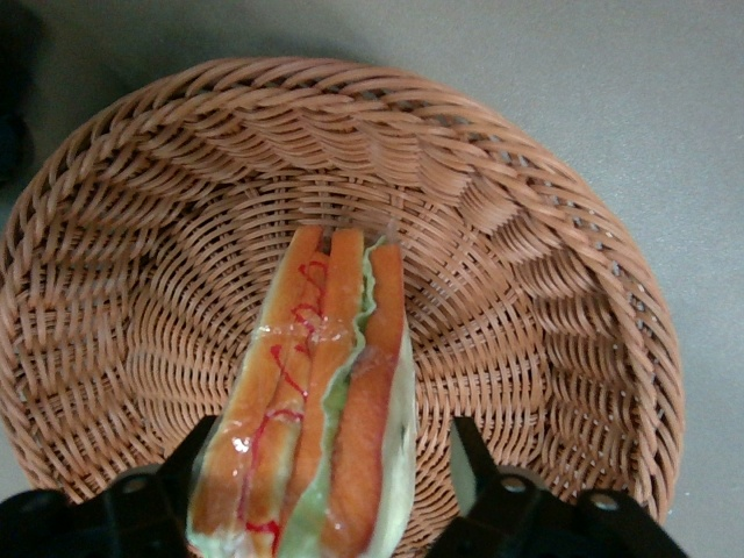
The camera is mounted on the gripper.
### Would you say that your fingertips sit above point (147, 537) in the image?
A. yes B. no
A

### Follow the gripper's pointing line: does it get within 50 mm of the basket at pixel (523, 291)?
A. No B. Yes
A

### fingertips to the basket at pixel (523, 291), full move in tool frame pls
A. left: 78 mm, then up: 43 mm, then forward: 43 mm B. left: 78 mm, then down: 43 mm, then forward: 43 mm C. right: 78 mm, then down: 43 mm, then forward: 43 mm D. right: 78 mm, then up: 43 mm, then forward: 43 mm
D

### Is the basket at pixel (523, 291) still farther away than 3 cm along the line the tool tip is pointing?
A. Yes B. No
A

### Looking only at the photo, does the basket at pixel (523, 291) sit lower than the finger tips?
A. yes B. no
B

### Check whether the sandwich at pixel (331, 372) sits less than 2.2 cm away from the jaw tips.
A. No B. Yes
A

